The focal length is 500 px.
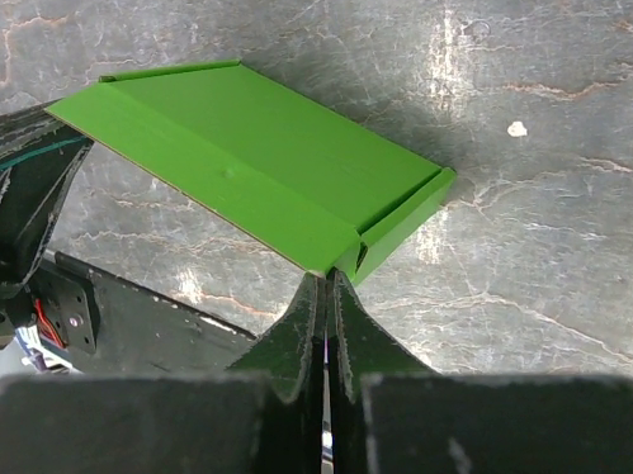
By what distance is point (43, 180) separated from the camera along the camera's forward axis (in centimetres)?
20.0

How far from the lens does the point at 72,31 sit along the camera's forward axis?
1.038ft

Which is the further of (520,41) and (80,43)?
(80,43)

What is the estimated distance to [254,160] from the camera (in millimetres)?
171

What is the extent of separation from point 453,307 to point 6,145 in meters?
0.197

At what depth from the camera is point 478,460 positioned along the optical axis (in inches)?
1.21

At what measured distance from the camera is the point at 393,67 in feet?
0.690

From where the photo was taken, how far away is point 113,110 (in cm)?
18.1

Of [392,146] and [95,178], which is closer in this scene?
[392,146]

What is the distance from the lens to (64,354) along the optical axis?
0.477 m

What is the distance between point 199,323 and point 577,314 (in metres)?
0.238

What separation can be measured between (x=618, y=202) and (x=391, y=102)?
0.099m

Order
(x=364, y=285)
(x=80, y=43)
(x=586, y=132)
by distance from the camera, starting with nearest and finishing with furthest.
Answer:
(x=586, y=132) → (x=364, y=285) → (x=80, y=43)

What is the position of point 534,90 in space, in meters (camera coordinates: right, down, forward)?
(0.083, -0.056, 0.184)

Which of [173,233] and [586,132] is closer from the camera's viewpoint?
[586,132]

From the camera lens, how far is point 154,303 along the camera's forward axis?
367mm

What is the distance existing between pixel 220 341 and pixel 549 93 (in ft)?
0.831

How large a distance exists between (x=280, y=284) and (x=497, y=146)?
148 mm

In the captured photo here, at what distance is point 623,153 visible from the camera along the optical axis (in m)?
0.175

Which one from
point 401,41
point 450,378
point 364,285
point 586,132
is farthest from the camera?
point 364,285

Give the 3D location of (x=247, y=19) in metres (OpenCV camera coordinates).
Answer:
(-0.034, -0.107, 0.242)

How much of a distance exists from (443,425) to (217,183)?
13.8 cm

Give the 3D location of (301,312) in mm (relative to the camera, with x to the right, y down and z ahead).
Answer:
(-3, 17, 112)
